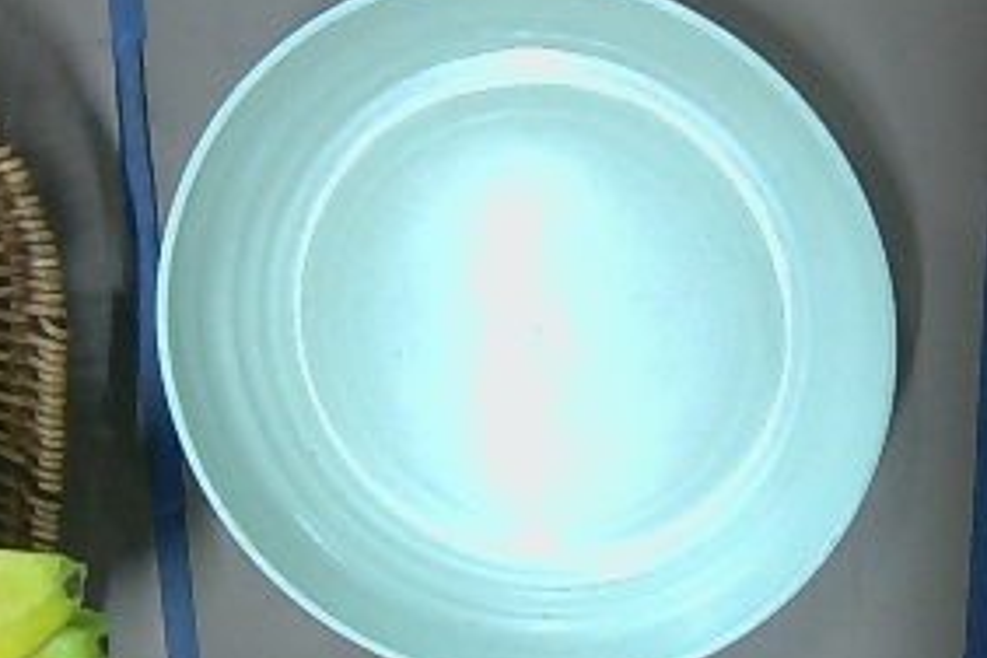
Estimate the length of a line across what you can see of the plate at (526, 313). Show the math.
Real size ≈ 19.7 cm
Opposite edges: (159, 327), (894, 327)
Apparent size = 894 - 159 = 735 px
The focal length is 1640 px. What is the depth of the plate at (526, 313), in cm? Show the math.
Depth = focal length * real size / apparent size = 1640 * 19.7 / 735 = 44.0 cm
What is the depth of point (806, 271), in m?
0.435
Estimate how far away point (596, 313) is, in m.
0.449
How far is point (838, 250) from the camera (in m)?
0.429
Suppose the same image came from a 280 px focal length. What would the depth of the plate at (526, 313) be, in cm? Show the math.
Depth = focal length * real size / apparent size = 280 * 19.7 / 735 = 7.5 cm
